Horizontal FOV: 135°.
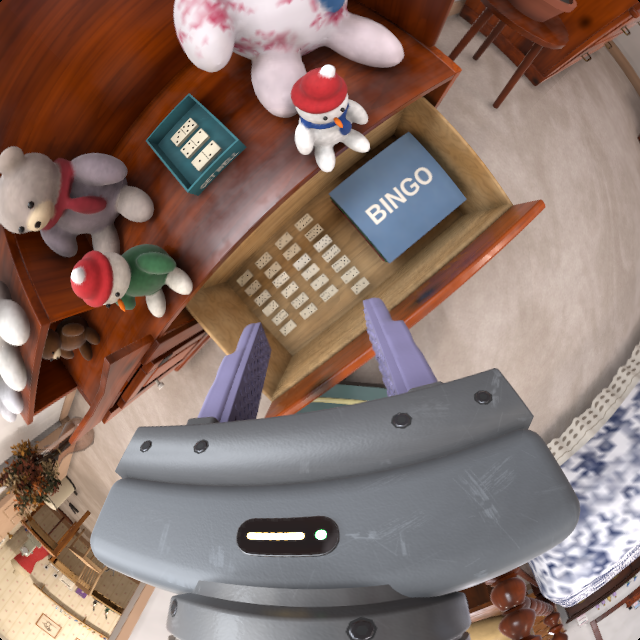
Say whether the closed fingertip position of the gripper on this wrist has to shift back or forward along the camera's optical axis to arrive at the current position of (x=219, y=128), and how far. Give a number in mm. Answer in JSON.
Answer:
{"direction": "forward", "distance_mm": 169}

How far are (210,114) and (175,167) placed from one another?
10.1 centimetres

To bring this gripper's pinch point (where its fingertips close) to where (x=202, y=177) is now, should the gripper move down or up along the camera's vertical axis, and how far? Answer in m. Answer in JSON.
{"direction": "up", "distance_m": 0.203}

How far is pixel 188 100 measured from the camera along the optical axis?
0.29m

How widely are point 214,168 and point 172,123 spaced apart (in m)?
0.14

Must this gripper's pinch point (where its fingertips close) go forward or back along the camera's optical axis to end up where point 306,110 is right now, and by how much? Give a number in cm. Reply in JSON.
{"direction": "forward", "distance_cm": 5.9}

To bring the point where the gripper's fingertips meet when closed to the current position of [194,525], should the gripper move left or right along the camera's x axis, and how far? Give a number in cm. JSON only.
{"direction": "left", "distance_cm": 2.3}

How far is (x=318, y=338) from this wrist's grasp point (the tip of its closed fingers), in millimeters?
573

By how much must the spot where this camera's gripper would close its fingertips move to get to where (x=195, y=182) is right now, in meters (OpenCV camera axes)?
(-0.172, -0.196, 0.167)

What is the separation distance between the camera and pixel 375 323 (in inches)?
4.77

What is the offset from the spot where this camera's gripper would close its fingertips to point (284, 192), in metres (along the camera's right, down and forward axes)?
(-0.046, -0.179, 0.192)

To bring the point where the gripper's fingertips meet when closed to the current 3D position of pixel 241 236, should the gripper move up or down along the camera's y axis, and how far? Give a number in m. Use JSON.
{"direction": "up", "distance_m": 0.123}

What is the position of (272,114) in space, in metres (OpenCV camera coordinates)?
(-0.069, -0.300, 0.314)

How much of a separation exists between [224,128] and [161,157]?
111 millimetres

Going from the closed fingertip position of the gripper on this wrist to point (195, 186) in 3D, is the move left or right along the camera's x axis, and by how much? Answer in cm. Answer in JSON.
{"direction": "left", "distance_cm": 17.4}

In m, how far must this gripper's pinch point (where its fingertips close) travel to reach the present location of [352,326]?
0.42

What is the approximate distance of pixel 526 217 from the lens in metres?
0.33

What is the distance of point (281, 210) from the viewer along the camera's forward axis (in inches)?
22.47

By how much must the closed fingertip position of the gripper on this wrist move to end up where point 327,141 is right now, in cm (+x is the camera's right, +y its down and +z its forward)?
(1.2, -22.4, 13.3)

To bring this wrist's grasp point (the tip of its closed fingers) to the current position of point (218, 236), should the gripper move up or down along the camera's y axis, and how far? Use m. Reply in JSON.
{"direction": "up", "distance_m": 0.126}
